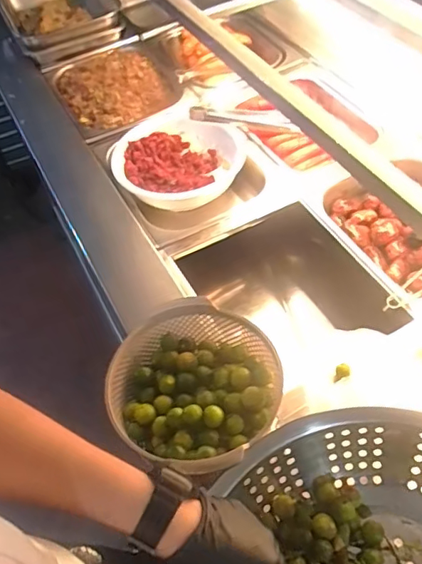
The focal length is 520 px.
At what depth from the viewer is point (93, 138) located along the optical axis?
1.08 metres

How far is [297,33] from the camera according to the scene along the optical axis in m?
1.27

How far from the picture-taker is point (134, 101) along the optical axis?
45.78 inches

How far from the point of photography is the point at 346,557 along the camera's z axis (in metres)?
0.49

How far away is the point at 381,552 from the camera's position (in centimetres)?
50.5

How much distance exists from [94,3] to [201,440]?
1285 millimetres

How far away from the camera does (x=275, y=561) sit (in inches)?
15.37

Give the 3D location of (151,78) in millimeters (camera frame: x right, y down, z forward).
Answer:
(-136, -463, 1214)

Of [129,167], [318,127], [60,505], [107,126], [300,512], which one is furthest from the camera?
[107,126]

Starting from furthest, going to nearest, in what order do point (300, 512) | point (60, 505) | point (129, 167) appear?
point (129, 167) → point (300, 512) → point (60, 505)

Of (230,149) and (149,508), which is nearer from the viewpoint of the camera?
(149,508)

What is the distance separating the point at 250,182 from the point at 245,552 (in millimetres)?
715

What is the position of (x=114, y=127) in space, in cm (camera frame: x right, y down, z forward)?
(-20.4, -32.3, 111.8)

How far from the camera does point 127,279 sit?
1122 millimetres

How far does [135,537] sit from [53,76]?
3.757 ft

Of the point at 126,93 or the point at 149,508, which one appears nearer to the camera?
the point at 149,508

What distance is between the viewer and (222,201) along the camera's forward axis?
999 mm

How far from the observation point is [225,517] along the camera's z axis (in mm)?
400

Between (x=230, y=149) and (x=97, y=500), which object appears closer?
(x=97, y=500)

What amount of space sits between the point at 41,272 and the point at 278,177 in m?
1.32

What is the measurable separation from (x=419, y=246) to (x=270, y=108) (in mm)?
419

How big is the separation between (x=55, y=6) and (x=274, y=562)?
4.849 ft

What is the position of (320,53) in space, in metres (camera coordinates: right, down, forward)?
(0.263, -0.546, 1.272)
